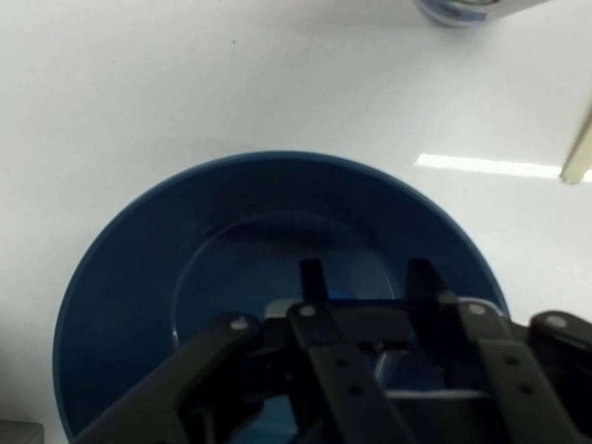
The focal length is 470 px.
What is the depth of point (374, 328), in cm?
14.9
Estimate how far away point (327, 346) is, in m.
0.104
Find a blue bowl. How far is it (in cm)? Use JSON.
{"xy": [195, 256], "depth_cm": 23.0}
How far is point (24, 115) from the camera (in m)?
0.226
